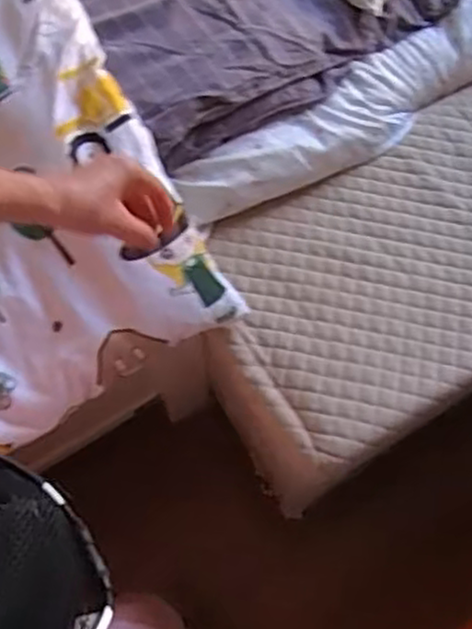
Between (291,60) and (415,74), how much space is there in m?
0.214

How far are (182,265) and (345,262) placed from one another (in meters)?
0.237

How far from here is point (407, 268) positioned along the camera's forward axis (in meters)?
0.990

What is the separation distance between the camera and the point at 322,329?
3.136 ft

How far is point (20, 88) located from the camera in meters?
0.894

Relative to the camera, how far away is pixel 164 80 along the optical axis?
0.935 m

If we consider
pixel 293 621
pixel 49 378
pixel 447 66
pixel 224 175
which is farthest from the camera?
pixel 293 621

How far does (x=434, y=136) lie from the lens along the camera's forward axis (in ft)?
3.474

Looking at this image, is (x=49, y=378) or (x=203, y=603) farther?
(x=203, y=603)

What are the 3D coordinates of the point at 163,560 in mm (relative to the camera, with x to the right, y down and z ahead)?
(-116, 395, 1262)

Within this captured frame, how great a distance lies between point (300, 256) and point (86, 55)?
37.8 centimetres

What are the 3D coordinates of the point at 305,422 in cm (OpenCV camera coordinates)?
(8.5, 12.9, 91.8)

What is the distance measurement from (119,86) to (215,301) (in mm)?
290

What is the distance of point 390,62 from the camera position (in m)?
1.061

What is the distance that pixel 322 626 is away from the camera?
1.215 m

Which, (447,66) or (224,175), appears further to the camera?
(447,66)

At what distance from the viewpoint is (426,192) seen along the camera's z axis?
3.377 ft

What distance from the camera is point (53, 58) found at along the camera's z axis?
90.0 centimetres

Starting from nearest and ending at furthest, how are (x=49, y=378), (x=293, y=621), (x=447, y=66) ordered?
(x=49, y=378) → (x=447, y=66) → (x=293, y=621)

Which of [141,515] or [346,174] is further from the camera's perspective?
[141,515]

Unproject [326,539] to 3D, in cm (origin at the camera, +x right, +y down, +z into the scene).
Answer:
(15.3, 37.0, 127.8)

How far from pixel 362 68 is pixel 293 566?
0.804m

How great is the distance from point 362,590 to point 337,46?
0.853 meters
